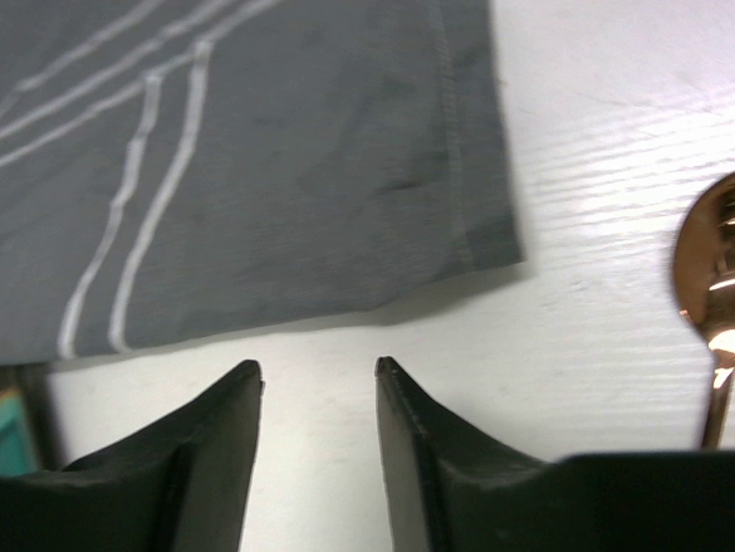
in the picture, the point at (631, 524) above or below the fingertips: below
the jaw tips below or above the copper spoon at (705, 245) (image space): below
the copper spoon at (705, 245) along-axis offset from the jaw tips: 2.7 cm
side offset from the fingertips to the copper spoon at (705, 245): right by 11.7 cm
